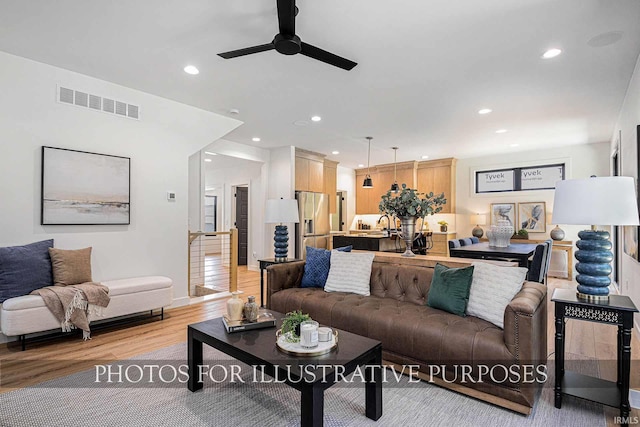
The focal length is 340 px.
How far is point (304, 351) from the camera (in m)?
1.981
